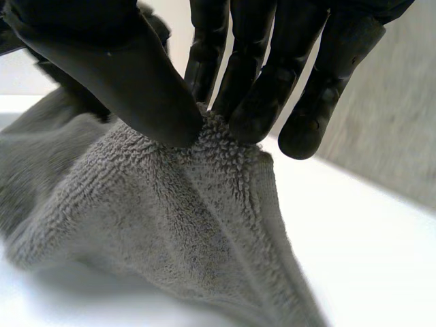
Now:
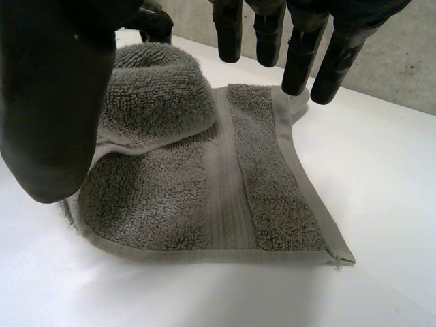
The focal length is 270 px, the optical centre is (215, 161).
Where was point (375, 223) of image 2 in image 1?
out of view
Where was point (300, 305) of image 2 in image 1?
out of view
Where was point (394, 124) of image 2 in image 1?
[412, 238]
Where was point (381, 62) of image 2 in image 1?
[402, 162]
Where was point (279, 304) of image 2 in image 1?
out of view
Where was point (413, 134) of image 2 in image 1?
[433, 255]
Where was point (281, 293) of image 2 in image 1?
out of view
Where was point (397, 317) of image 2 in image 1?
out of view
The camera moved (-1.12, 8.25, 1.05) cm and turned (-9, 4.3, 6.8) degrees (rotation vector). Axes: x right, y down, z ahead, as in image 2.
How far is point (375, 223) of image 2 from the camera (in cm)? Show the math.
Match in image 1: out of view, so can't triangulate
Depth ≈ 22.4 cm
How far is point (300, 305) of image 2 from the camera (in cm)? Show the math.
Match in image 1: out of view, so can't triangulate
Depth ≈ 15.3 cm
